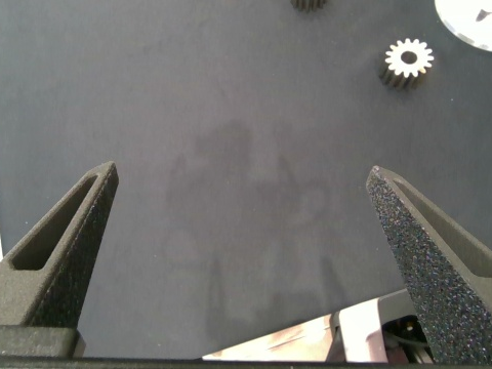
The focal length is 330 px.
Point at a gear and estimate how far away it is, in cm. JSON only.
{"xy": [407, 63], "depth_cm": 32.0}
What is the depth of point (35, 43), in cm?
43.2
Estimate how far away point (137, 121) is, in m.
0.377
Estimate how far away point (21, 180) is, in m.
0.384
